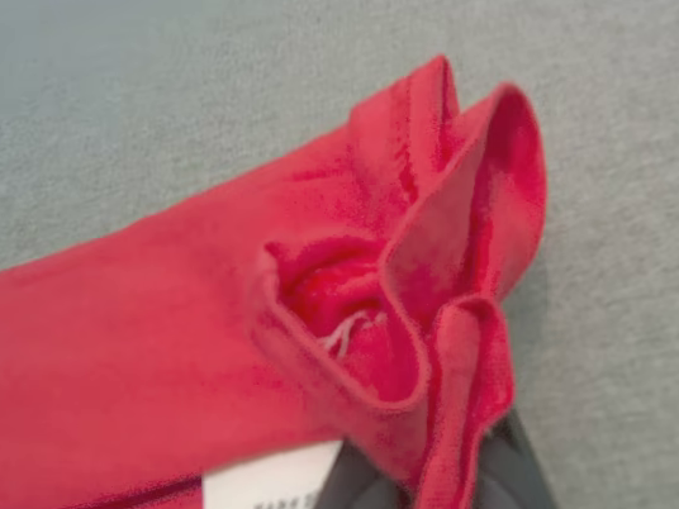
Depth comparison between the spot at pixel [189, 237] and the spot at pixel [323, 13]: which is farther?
The spot at pixel [323, 13]

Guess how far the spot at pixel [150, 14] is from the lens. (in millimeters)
300 mm

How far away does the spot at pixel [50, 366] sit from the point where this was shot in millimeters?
147 mm

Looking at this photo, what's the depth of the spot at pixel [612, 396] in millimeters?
107 mm

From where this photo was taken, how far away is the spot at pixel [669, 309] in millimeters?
114 mm

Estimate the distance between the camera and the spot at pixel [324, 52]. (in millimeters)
218 mm

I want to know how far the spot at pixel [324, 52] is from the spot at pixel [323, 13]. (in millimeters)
30 mm

